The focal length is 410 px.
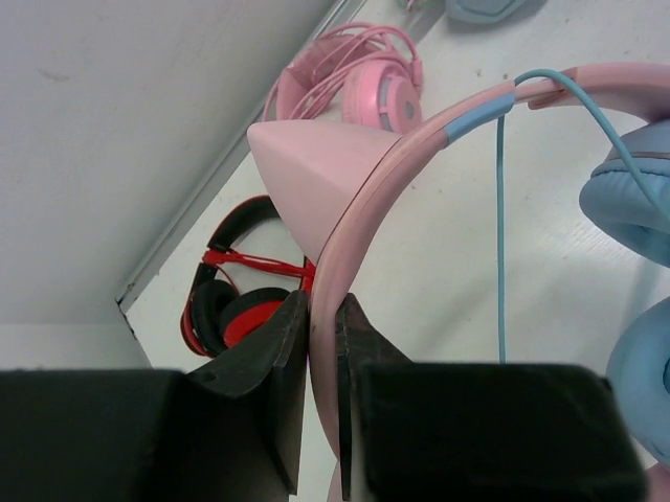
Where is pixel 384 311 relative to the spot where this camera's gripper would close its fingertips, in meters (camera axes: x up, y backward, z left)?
(-0.041, -0.279, -0.055)

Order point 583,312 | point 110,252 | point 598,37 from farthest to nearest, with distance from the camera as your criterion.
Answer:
point 110,252, point 598,37, point 583,312

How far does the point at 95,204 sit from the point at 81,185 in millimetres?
37

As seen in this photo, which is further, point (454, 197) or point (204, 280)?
point (204, 280)

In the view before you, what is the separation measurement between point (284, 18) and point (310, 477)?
22.01 inches

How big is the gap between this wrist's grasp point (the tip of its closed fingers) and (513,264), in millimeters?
281

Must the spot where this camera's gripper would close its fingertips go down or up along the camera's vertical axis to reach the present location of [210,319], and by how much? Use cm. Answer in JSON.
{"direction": "down", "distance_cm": 5.1}

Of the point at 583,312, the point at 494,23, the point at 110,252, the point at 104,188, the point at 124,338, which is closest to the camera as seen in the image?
the point at 583,312

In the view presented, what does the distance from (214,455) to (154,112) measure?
0.553 metres

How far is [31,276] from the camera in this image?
0.569 meters

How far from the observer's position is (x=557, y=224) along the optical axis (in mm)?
362

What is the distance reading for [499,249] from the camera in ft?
1.234

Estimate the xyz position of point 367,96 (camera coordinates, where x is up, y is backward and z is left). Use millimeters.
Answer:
(138, -353, -26)

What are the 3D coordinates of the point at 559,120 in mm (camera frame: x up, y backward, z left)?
(125, -372, -204)

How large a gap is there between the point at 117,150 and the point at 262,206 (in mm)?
209

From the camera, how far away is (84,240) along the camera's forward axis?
0.580m

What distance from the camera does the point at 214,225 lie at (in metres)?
0.560

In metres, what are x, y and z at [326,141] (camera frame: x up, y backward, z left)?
(0.039, -0.139, 0.004)

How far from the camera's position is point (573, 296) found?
349 mm

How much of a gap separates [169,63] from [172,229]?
0.246m

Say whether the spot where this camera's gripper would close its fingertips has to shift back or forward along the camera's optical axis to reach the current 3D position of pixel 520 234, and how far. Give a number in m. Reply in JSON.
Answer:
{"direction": "forward", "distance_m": 0.226}

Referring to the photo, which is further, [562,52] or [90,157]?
[90,157]

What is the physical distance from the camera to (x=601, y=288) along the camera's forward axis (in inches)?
13.37

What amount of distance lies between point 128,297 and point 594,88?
2.242 feet

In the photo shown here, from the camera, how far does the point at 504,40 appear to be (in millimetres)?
407

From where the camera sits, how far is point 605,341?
0.333m

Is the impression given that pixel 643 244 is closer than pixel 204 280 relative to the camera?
Yes
